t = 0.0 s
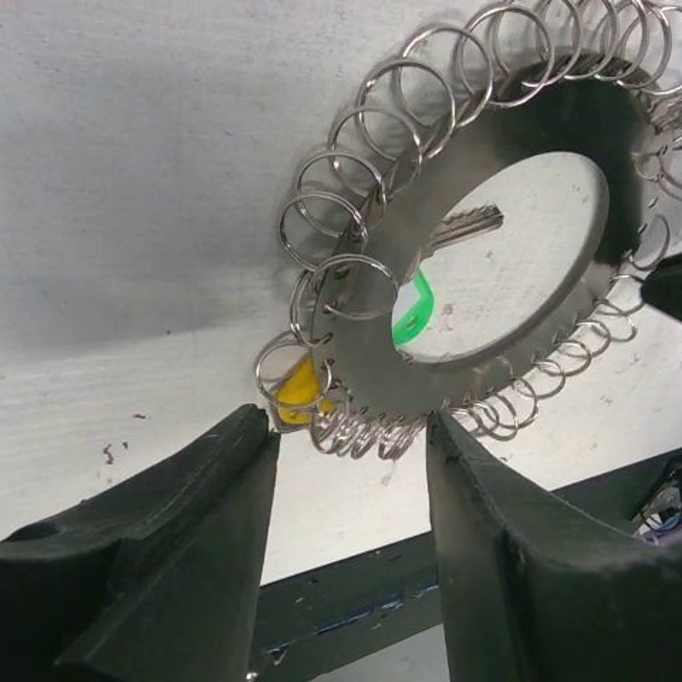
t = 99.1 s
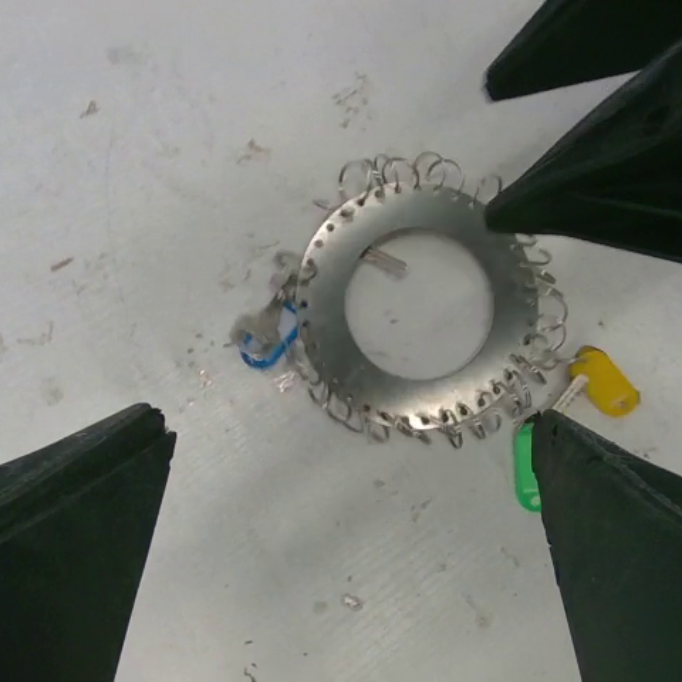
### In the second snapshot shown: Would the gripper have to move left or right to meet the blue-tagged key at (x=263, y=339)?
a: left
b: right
a

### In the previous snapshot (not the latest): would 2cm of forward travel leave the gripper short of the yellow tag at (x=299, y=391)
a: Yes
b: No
a

